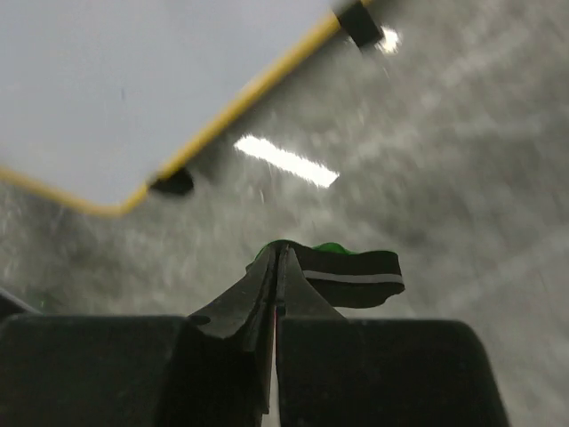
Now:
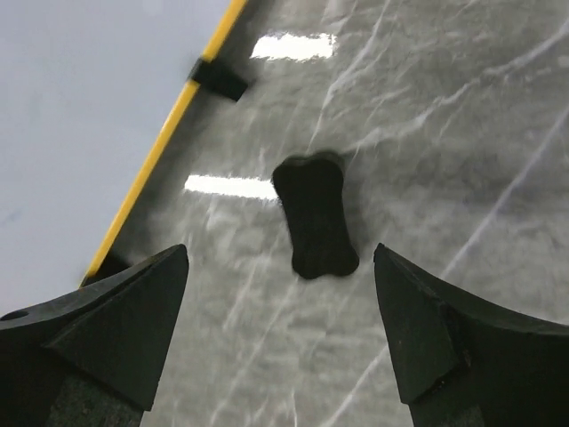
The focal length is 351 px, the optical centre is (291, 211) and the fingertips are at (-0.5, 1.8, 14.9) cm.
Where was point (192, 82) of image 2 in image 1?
[335, 20]
